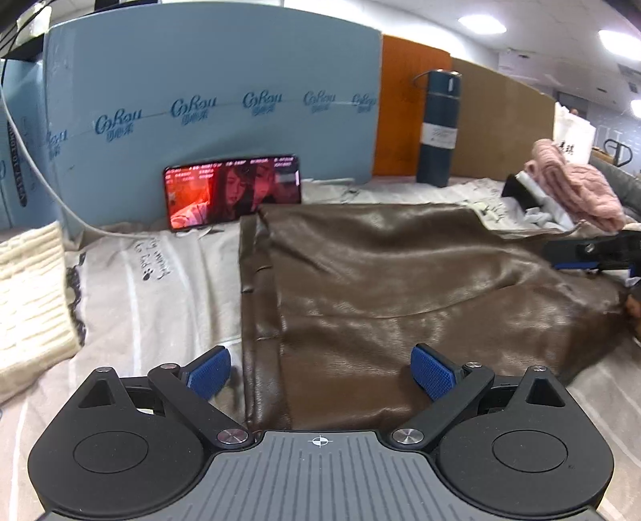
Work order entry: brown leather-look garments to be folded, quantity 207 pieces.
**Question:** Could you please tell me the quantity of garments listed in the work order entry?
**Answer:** The work order lists 207 pieces.

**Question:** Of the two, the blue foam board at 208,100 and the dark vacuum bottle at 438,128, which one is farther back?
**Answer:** The dark vacuum bottle.

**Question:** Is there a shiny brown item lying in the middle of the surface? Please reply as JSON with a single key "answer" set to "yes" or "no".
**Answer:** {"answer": "yes"}

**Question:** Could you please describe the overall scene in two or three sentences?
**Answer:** A black and grey gripper with blue pads reaches over a fabric-covered surface where a shiny brown garment or piece of material lies. Various items sit around it, including knitted fabrics and some belongings towards the back. Large panels or boxes stand behind them in a room with ceiling lights.

